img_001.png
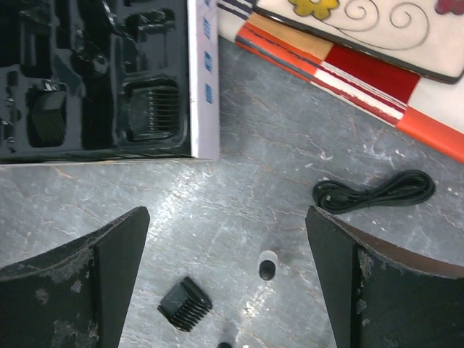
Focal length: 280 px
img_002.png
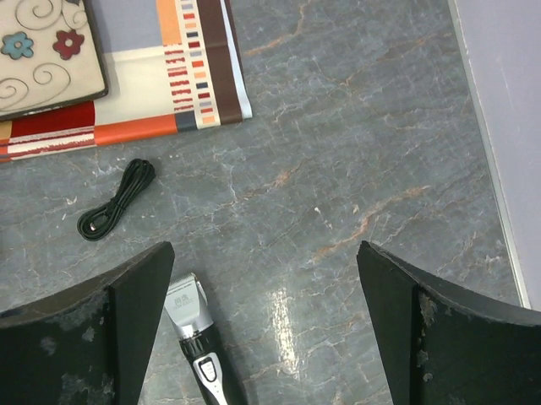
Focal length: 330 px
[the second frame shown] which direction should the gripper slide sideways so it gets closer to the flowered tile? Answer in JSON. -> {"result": "left"}
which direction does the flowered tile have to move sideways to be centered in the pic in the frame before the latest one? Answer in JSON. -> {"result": "left"}
